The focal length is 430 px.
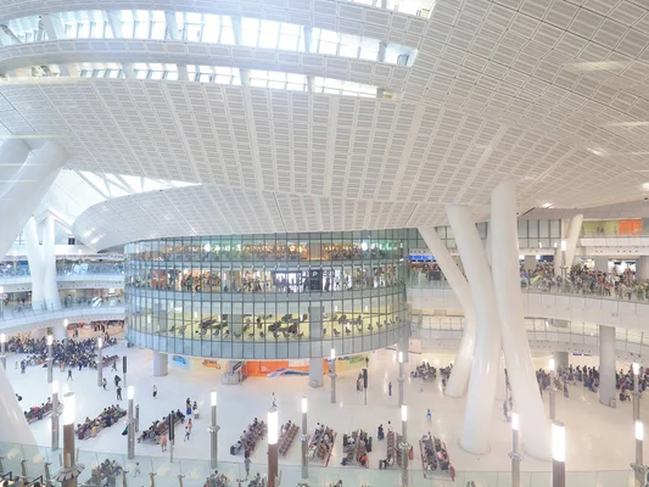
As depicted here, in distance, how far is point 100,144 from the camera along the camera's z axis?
14.7 meters

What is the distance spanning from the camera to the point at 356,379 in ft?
100

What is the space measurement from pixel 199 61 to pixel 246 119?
245cm

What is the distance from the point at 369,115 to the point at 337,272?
17.8 metres

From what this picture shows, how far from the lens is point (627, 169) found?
50.6 feet

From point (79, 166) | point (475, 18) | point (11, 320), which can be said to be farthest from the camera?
point (11, 320)

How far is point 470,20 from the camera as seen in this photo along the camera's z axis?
7.92 m

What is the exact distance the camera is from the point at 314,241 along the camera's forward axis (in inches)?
1140

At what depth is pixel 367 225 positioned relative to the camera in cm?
2357

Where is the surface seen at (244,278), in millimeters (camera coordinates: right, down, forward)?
(-5284, 2290, 28661)

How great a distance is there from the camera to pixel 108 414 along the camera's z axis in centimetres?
2233

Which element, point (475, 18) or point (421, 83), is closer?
point (475, 18)

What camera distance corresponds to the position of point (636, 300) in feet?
62.9

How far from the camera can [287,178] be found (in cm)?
1595

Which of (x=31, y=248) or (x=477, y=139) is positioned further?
(x=31, y=248)

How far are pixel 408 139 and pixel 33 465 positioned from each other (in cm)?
1420

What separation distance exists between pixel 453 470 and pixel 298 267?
1635cm

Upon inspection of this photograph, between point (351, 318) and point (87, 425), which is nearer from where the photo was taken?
point (87, 425)

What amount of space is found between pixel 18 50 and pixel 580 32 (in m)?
12.3

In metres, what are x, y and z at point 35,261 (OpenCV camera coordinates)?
(-26.63, 1.63, 40.82)

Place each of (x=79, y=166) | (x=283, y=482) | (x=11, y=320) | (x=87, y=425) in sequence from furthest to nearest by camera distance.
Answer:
(x=11, y=320) → (x=87, y=425) → (x=79, y=166) → (x=283, y=482)

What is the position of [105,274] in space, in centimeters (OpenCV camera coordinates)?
(-2431, 345, 4881)

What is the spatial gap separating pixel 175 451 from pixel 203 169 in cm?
1257
